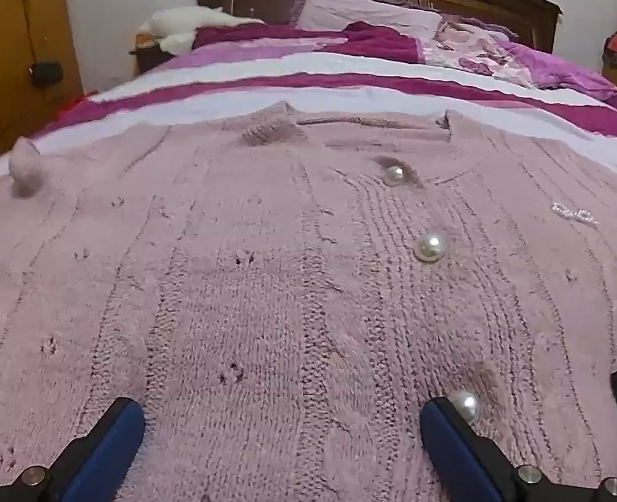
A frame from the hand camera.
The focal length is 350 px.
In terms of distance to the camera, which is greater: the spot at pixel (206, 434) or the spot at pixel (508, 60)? The spot at pixel (508, 60)
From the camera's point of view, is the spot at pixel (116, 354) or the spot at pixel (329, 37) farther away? The spot at pixel (329, 37)
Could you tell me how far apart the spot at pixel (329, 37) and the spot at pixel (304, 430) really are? 152.2cm
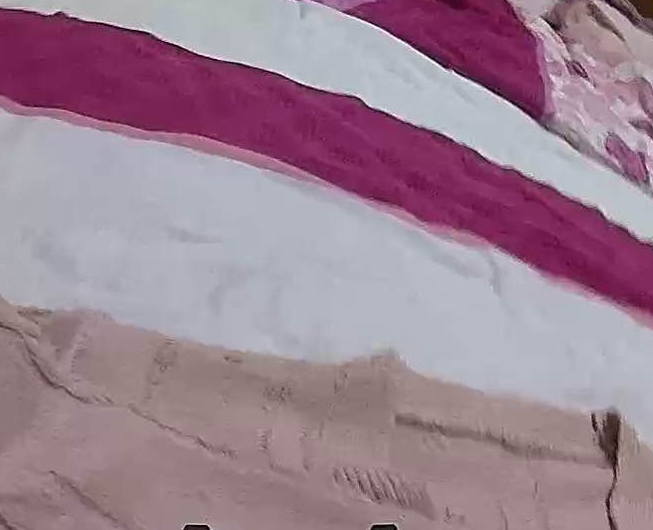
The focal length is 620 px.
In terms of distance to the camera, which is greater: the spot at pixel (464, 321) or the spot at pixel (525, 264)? The spot at pixel (525, 264)
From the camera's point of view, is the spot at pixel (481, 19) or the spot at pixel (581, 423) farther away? The spot at pixel (481, 19)
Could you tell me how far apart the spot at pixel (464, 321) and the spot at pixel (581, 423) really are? 8.8cm
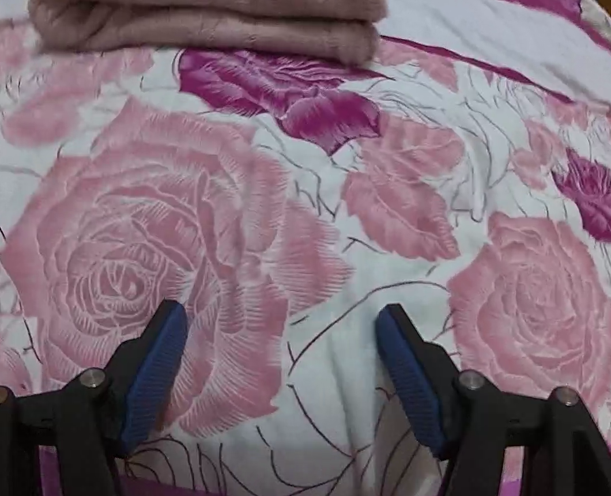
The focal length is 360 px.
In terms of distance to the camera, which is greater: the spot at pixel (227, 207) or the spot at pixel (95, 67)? The spot at pixel (95, 67)
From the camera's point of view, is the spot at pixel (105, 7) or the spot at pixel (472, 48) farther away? The spot at pixel (472, 48)
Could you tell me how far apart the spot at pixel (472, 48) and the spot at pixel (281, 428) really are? 30.5cm
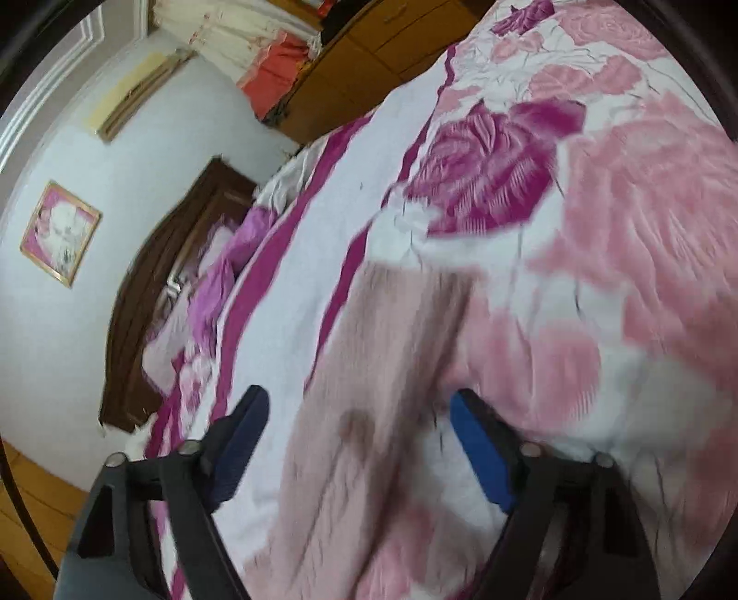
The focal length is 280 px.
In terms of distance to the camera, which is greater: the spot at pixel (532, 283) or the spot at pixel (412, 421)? The spot at pixel (412, 421)
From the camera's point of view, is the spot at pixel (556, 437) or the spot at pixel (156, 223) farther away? The spot at pixel (156, 223)
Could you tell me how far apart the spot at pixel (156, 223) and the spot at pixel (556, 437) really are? 205.8cm
